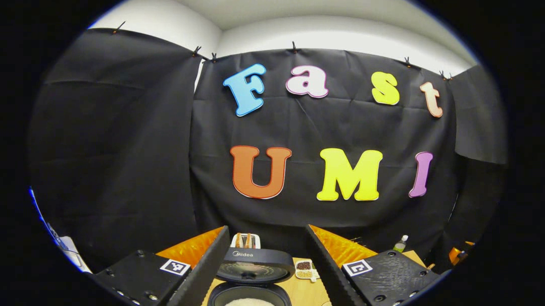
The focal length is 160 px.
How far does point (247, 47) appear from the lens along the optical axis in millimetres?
886

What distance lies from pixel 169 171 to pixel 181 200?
0.193 meters

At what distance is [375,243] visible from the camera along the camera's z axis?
0.623 m

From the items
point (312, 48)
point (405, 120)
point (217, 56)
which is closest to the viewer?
point (405, 120)

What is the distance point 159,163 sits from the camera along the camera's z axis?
632 millimetres

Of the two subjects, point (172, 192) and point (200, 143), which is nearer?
point (172, 192)

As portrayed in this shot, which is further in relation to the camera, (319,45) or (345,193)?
(319,45)

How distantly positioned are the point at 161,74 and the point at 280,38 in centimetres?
83.3

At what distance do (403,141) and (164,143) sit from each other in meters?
1.195

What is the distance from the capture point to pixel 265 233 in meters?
0.727

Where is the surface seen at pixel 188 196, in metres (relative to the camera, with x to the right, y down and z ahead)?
(-0.460, 0.267, 0.762)

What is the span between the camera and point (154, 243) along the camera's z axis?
1.699 ft

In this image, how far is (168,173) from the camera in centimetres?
67.5

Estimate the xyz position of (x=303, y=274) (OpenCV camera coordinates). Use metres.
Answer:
(0.127, 0.554, 0.458)

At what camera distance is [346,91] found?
2.320 ft

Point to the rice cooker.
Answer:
(249,298)

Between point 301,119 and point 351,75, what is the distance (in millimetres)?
404

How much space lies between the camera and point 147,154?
22.67 inches
